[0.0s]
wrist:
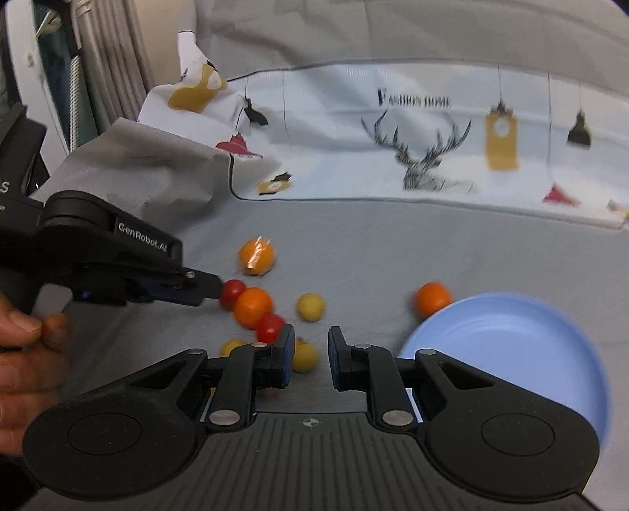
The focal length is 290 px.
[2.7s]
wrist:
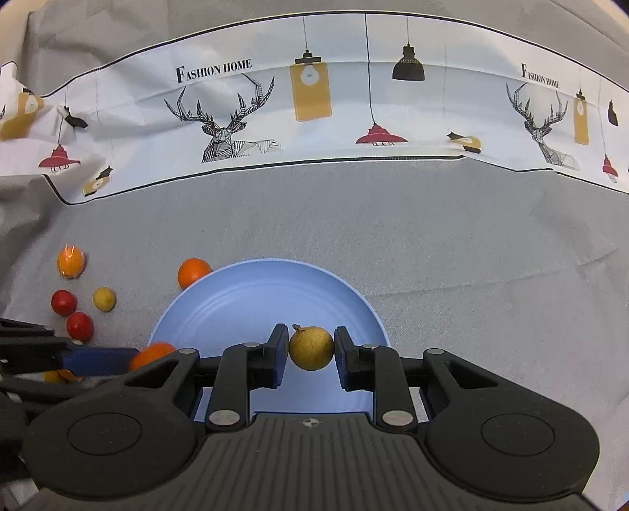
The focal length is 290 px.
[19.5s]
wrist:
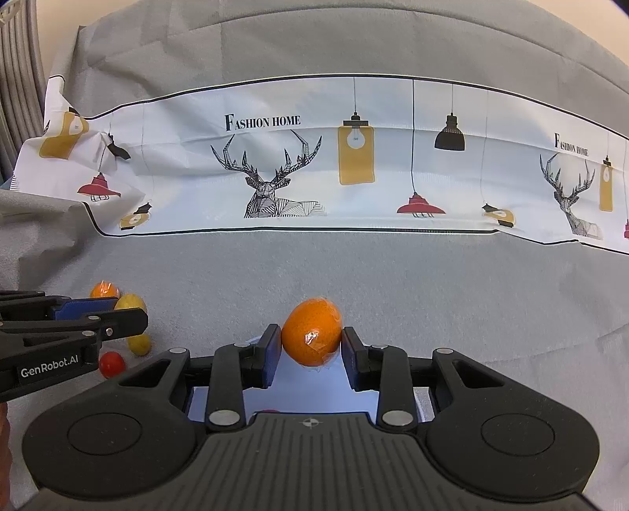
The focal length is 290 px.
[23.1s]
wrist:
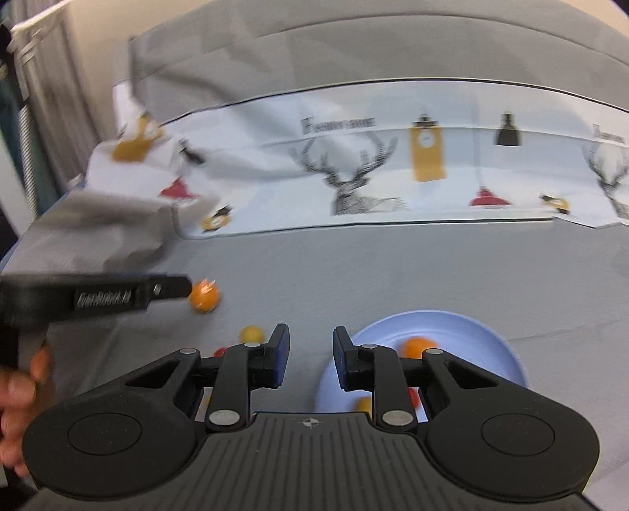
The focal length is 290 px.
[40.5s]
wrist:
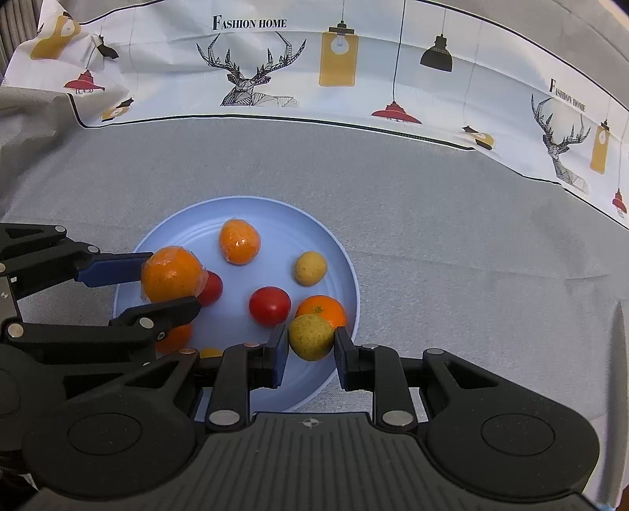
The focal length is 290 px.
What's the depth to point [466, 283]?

That's 0.266 meters.

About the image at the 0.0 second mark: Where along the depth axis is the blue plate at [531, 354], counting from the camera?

Estimated at 0.198 meters.

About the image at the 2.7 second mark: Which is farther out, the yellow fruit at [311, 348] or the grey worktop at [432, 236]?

It would be the grey worktop.

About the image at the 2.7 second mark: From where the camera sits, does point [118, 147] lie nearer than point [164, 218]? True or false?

False.

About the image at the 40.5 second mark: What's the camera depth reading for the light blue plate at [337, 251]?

About 0.249 meters from the camera.

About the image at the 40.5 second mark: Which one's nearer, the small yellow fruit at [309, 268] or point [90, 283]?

Point [90, 283], I think.

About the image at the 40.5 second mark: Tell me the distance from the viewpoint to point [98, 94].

Approximately 0.338 meters.

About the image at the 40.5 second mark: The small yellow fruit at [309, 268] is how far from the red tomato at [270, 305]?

Straight line: 0.047 meters.

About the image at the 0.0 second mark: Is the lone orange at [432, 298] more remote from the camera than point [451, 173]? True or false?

False.

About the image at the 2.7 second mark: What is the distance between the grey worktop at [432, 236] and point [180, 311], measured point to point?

0.271 meters or so.

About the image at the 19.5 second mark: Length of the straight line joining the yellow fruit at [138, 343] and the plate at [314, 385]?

The distance is about 0.189 meters.

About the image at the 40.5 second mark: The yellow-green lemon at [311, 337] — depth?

It's roughly 0.135 meters from the lens.

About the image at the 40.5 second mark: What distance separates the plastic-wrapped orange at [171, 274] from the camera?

Estimated at 0.154 meters.

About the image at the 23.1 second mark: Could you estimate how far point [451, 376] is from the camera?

The camera is 0.073 meters from point [451, 376].

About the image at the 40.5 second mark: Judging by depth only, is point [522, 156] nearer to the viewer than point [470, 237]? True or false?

False.

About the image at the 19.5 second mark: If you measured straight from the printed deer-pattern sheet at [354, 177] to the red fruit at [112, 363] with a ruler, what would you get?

About 0.453 meters, straight-line.

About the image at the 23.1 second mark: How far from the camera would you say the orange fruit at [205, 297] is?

Depth: 0.349 meters.

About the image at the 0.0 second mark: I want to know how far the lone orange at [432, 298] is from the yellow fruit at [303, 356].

approx 0.123 meters

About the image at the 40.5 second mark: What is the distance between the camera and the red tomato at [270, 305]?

The camera is 0.216 meters from the red tomato at [270, 305].

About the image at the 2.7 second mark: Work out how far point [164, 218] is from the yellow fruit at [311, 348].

Around 0.305 meters.

